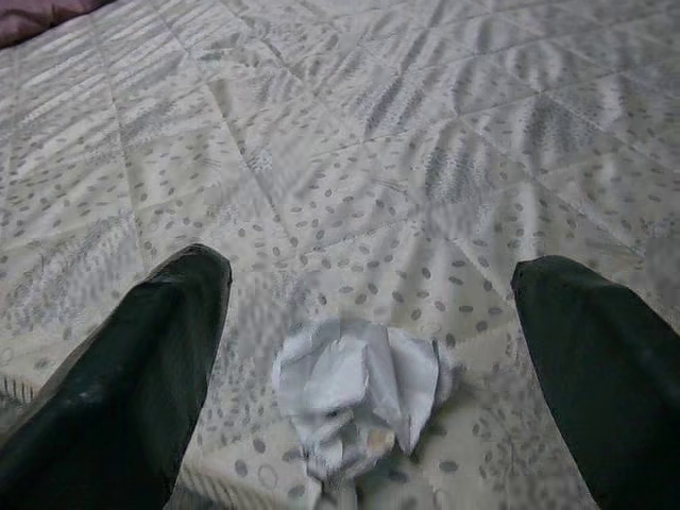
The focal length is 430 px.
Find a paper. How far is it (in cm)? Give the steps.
Location: (359, 385)
Endpoints: (290, 418), (439, 353)
Size in pixels = sqrt((439 - 290)^2 + (418 - 353)^2) = 163 px
Actual size ≈ 7.4 cm
Depth = focal length * actual size / size in pixels = 430 * 7.4 / 163 = 19.5 cm
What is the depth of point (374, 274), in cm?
26.6
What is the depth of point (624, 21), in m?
0.505
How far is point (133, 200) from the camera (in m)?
0.333
